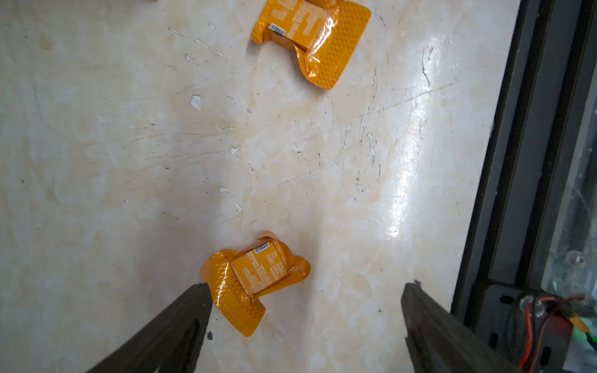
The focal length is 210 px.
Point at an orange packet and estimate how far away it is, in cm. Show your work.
Position in the image: (243, 275)
Edges: (218, 308), (281, 242)
Size in the image = √((281 - 218)² + (308 - 242)²) = 91 px
Physical size ≈ 7.0 cm
Distance = focal length × physical size / size in the image = 210 × 7.0 / 91 = 16.2 cm
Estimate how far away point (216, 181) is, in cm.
19.4
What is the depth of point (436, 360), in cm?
7.8
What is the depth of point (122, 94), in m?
0.200
